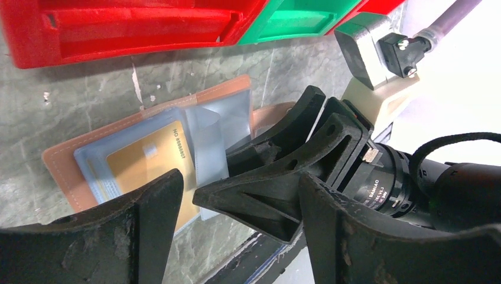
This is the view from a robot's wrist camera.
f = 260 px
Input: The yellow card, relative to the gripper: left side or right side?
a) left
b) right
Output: a) left
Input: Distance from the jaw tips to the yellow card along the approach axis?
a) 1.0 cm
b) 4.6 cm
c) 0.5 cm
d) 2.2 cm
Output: d) 2.2 cm
